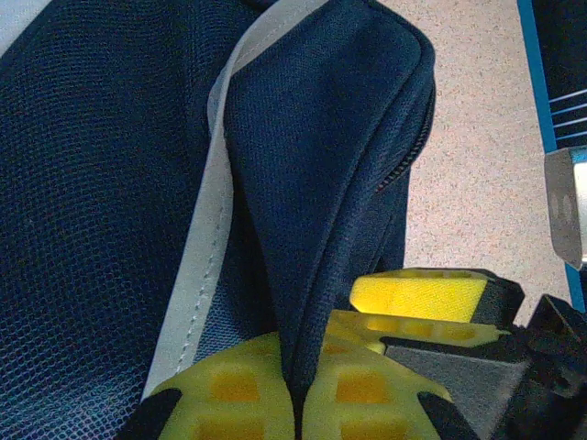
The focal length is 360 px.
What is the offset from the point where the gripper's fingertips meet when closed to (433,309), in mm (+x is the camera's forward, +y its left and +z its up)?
(73, -64, -8)

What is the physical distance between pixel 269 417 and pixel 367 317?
0.078 metres

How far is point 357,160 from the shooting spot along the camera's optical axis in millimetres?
78

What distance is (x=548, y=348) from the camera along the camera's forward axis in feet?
0.335

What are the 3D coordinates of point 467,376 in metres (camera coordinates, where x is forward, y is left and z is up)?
(0.098, -0.048, -0.044)

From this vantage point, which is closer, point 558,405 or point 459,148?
point 558,405

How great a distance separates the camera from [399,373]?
0.068 metres

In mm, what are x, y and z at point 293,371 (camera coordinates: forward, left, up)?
(67, 0, -29)

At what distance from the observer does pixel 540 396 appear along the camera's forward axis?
100mm

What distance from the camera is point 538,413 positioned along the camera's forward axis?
0.331ft

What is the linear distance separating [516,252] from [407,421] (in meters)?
0.468

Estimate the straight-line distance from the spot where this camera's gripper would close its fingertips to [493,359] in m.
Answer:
0.054

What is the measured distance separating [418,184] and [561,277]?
310mm

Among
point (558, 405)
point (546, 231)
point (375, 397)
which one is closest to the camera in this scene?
point (375, 397)

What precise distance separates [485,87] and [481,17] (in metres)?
0.086

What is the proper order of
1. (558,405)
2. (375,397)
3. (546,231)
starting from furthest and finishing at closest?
(546,231) → (558,405) → (375,397)

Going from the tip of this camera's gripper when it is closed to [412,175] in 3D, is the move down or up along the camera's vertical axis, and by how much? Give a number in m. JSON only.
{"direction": "up", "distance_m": 0.078}

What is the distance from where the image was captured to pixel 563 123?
506 millimetres

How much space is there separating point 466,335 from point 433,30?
37.7 cm

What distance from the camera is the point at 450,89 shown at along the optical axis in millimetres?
393

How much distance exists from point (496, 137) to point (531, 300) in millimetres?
214

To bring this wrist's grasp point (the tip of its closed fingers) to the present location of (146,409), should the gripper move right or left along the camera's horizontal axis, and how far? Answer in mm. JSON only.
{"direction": "left", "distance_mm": 25}

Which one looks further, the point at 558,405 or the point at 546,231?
the point at 546,231

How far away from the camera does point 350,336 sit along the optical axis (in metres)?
0.112

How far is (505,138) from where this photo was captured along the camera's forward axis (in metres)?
0.443

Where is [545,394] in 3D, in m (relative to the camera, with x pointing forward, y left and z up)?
(0.099, -0.071, -0.049)

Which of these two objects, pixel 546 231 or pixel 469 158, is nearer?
pixel 469 158
